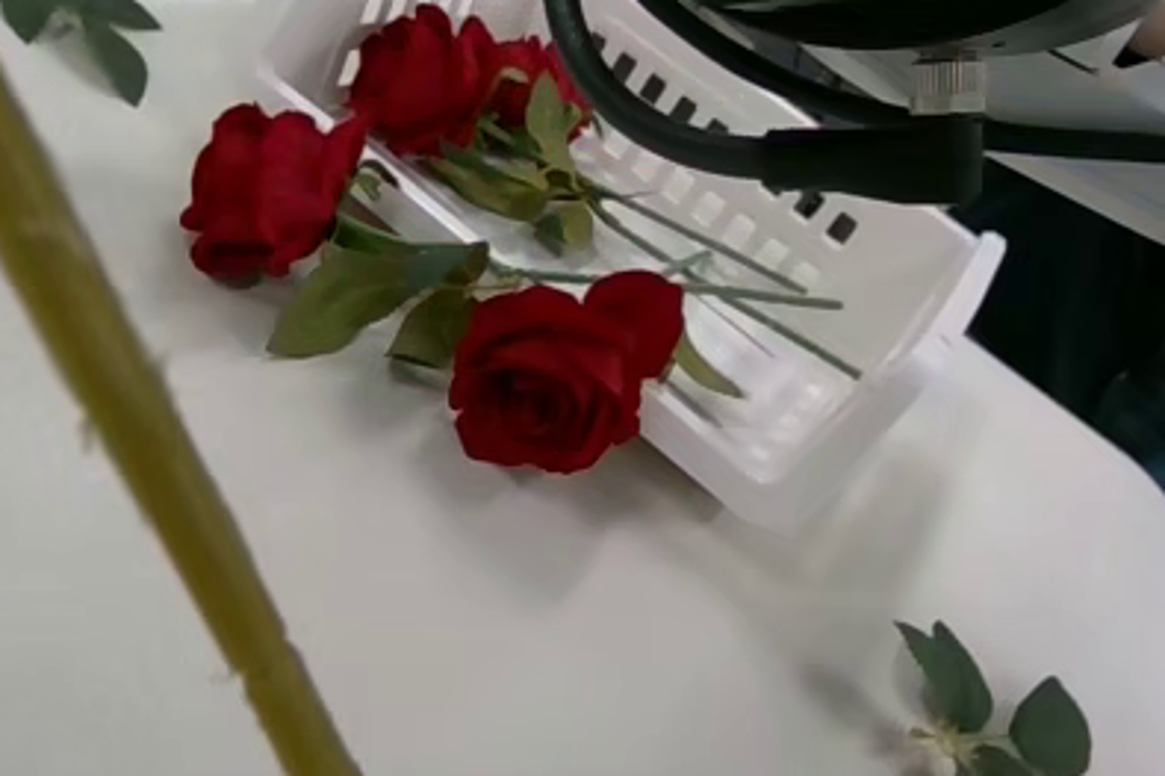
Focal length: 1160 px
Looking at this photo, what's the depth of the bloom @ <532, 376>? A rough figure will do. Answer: 46 cm
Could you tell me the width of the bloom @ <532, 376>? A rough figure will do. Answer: 9 cm
